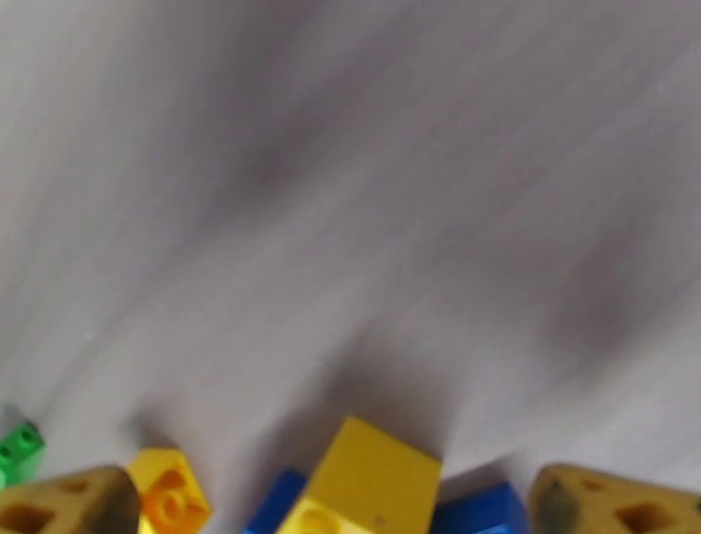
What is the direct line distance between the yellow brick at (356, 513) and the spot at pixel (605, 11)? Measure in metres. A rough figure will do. 0.13 m
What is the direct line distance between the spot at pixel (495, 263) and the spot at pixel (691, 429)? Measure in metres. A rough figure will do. 0.08 m
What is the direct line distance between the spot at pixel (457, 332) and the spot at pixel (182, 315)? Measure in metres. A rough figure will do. 0.08 m
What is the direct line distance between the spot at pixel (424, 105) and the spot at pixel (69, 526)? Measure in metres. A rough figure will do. 0.11 m
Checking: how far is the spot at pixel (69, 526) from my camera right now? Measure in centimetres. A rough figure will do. 6 cm
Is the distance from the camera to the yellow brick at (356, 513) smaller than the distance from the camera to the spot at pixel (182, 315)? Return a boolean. true
